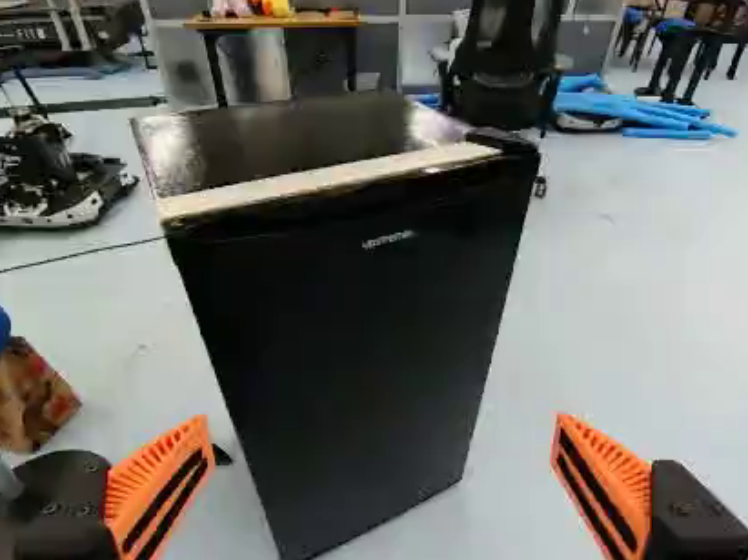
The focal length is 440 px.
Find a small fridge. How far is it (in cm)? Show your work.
Location: (350, 315)
Opposite edges: (205, 346), (521, 233)
Span in the image = √((521 - 205)² + (346 - 233)²) = 336 px
Physical span ≈ 44.4 cm
Distance = focal length × physical span / span in the image = 440 × 44.4 / 336 = 58.1 cm
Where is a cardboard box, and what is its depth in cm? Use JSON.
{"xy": [22, 397], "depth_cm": 105.0}
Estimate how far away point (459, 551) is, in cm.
93.6
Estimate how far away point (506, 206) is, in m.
0.570
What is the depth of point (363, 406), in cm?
67.7
